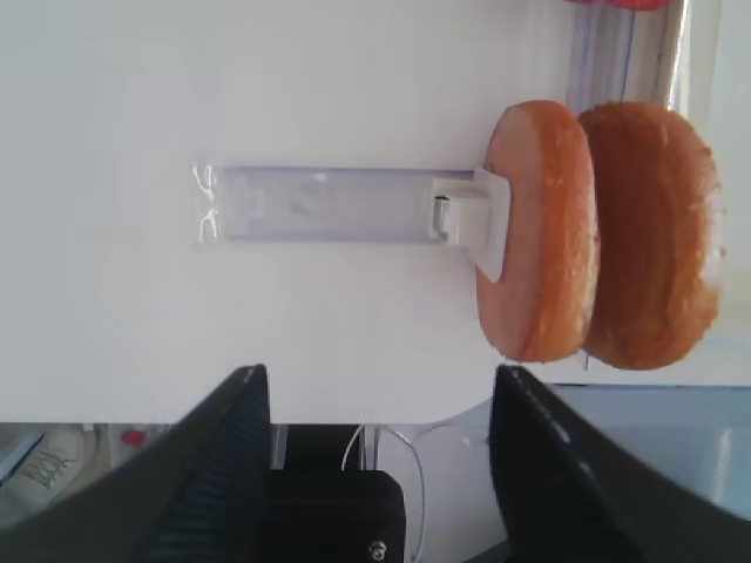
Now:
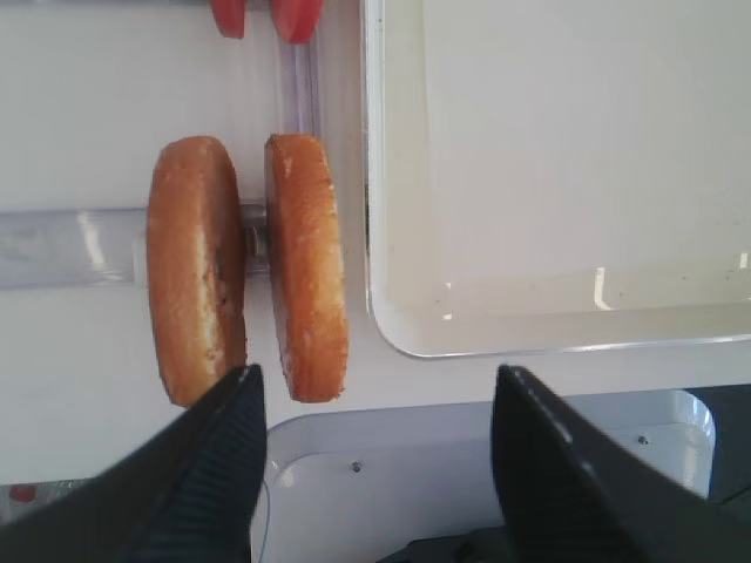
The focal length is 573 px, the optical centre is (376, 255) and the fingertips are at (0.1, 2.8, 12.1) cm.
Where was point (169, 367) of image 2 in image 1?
[545, 322]
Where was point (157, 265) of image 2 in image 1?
[556, 224]
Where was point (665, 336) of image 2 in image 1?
out of view
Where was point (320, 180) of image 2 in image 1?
[700, 149]
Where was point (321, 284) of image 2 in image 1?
[707, 253]
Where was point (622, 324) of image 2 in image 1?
out of view
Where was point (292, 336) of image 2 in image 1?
[668, 302]
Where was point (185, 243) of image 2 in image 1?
[583, 204]
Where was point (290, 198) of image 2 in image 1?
[672, 166]
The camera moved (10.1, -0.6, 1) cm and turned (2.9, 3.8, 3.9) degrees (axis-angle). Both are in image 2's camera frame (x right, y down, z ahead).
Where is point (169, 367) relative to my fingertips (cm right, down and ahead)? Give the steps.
Match in image 1: (545, 322)
Lens distortion: small
Without the rotation = (545, 322) rotated by (-2.9, -3.8, -3.9) degrees = (510, 340)
Disparity in x = 510 - 169 = 341 px
Pixels from centre = 510 - 376 = 134 px
Depth = (focal length * move right - pixels from centre * move ahead) / disparity = (573 * 10.1 - 134 * 1) / 341 = (5787.3 - 134) / 341 = 5653.3 / 341 = 16.6 cm
Right of the camera = (x - centre x) * depth / focal length = (169 - 376) * 16.6 / 573 = -6.0 cm
Down from the camera = (y - centre y) * depth / focal length = (367 - 255) * 16.6 / 573 = 3.2 cm
Offset = (right, down, depth) - fingertips = (-6.0, 3.2, 16.6) - (0.1, 2.8, 12.1) = (-6.1, 0.4, 4.5) cm
Between the fingers? no
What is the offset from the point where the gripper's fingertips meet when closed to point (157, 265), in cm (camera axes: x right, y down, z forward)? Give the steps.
Match in image 1: (556, 224)
Lens distortion: small
Without the rotation = (556, 224) rotated by (-2.9, -3.8, -3.9) degrees = (513, 243)
Disparity in x = 513 - 157 = 356 px
Pixels from centre = 513 - 376 = 137 px
Depth = (focal length * move right - pixels from centre * move ahead) / disparity = (573 * 10.1 - 137 * 1) / 356 = (5787.3 - 137) / 356 = 5650.3 / 356 = 15.9 cm
Right of the camera = (x - centre x) * depth / focal length = (157 - 376) * 15.9 / 573 = -6.1 cm
Down from the camera = (y - centre y) * depth / focal length = (265 - 255) * 15.9 / 573 = 0.3 cm
Offset = (right, down, depth) - fingertips = (-6.1, 0.3, 15.9) - (0.1, 2.8, 12.1) = (-6.2, -2.5, 3.8) cm
Between the fingers? no
